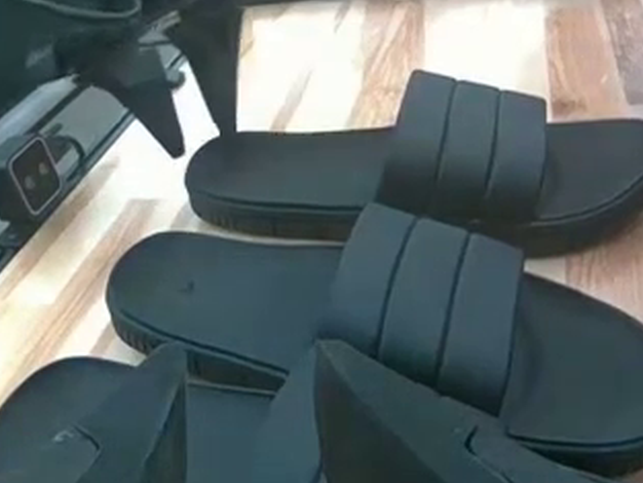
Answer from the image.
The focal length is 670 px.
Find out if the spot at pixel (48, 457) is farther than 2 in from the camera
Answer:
Yep
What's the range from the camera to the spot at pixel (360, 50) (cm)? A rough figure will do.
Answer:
About 62 cm from the camera.
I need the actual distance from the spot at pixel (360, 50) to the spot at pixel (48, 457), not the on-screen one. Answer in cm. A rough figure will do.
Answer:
I get 60 cm.
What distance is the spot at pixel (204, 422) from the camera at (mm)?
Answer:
Estimated at 249 mm.
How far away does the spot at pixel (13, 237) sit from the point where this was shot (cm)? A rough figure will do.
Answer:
Somewhere near 42 cm.
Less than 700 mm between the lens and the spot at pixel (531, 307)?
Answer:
Yep
